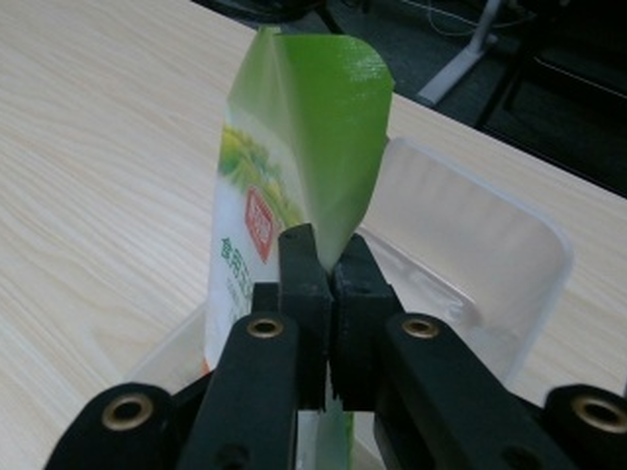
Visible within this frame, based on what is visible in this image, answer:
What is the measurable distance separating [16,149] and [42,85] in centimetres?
9.3

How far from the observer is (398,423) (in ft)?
0.235

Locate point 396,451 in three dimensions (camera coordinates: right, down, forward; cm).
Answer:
(1.3, 3.5, 7.0)

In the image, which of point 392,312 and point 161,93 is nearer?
point 392,312

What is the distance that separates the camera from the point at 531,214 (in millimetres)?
251

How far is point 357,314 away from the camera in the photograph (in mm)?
79

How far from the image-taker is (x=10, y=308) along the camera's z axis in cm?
28.3

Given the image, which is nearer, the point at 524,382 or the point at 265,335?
the point at 265,335

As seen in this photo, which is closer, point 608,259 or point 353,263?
point 353,263

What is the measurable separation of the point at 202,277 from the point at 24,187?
0.182m

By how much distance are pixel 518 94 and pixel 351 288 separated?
165.9 cm

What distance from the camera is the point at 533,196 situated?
38.8 centimetres

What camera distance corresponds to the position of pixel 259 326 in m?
0.074

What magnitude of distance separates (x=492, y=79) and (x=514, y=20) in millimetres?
354

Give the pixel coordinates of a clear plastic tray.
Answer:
[494,265]

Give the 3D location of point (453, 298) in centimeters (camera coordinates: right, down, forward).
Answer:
(10.1, 4.6, 31.9)

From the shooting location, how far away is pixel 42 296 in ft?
0.953

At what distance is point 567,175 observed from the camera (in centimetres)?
40.7
